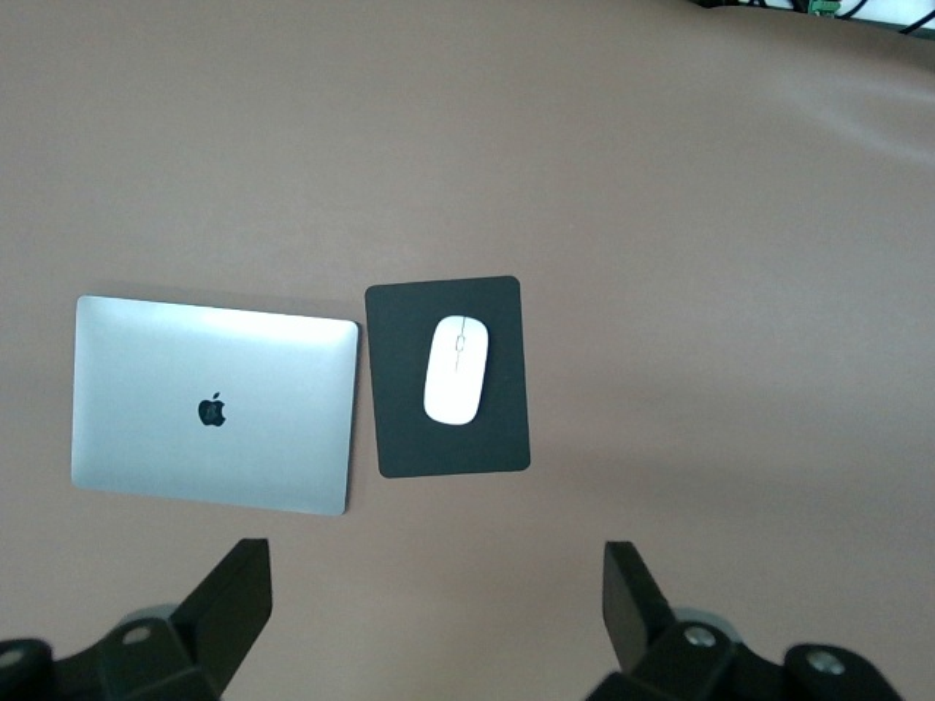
forward distance from the jaw tips along the gripper's axis to the mouse at pixel (456, 370) (inches): 16.8
Vertical TCP aim correction toward the mouse at pixel (456, 370) (wrist cam): up
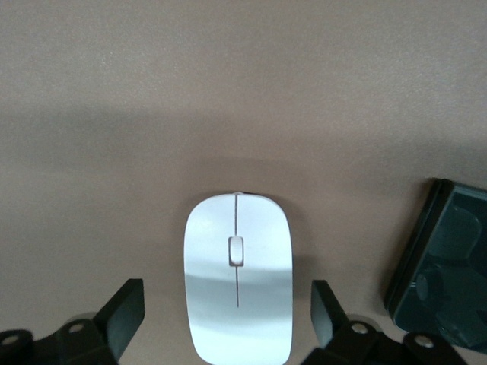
Vertical TCP aim correction toward the mouse at pixel (237, 285) (wrist cam): up
